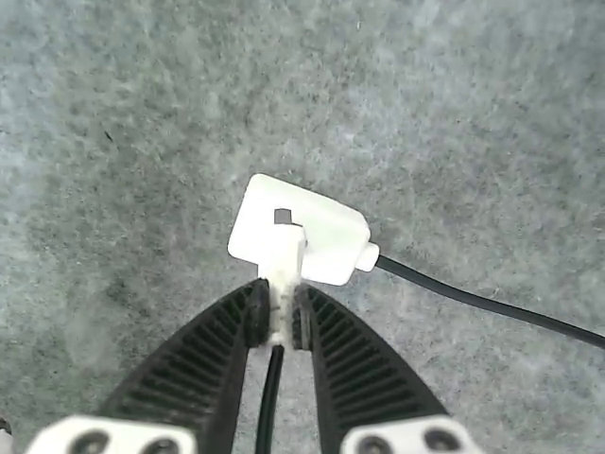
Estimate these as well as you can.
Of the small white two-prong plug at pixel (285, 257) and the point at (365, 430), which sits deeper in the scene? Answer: The small white two-prong plug at pixel (285, 257)
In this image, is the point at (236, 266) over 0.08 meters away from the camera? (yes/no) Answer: Yes
